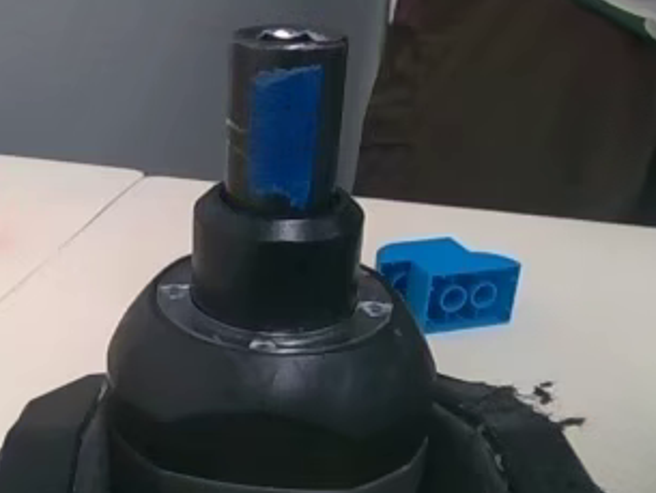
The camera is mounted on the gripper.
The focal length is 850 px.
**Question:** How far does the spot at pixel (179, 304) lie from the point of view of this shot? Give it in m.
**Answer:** 0.084

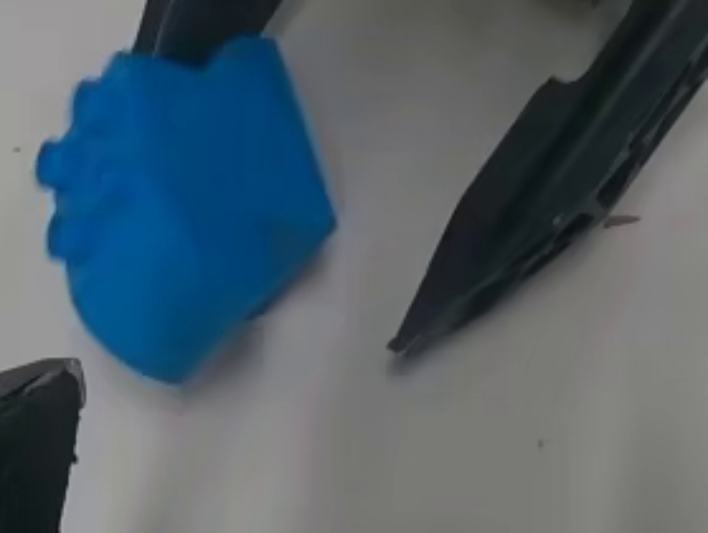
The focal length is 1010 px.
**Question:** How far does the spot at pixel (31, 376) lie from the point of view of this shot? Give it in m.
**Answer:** 0.094

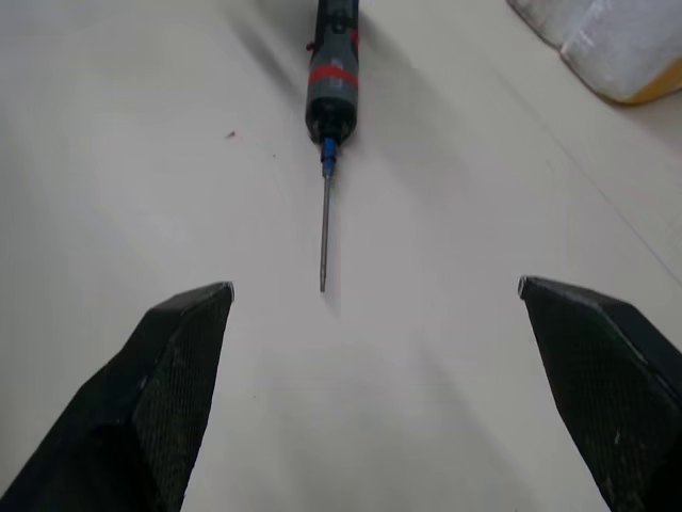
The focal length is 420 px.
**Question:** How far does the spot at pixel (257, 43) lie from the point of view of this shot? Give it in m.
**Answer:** 0.305

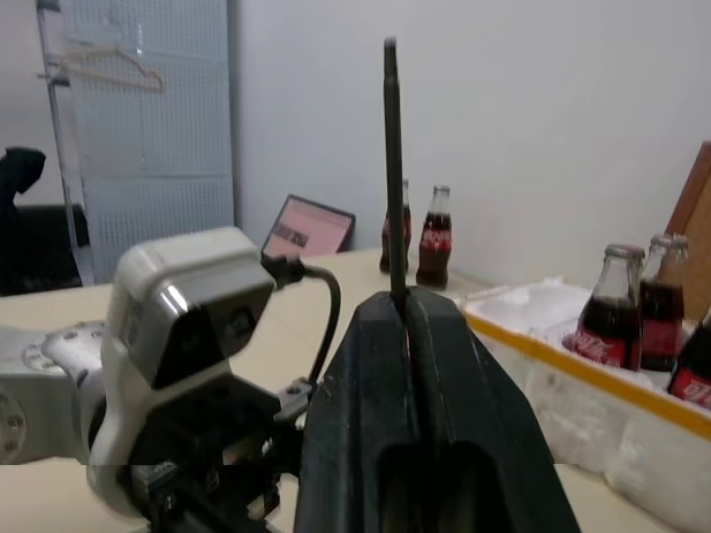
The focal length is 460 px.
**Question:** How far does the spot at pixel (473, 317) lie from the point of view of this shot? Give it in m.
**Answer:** 0.429

